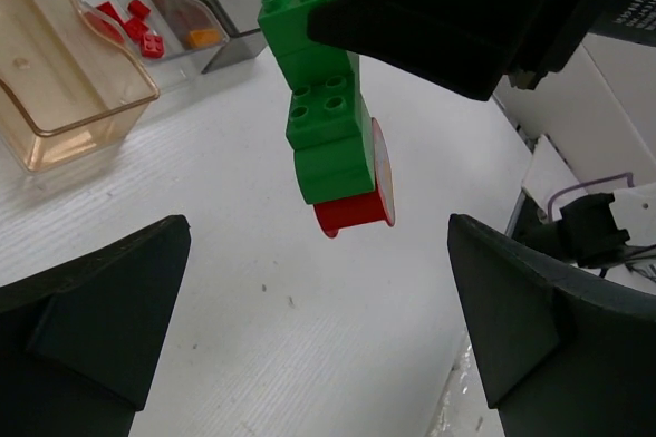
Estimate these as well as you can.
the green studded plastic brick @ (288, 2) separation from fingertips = 9.5cm
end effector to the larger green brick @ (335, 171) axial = 3.4cm
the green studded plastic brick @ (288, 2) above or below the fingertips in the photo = above
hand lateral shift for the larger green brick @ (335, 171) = 0.7cm to the right
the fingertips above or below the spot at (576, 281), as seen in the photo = above
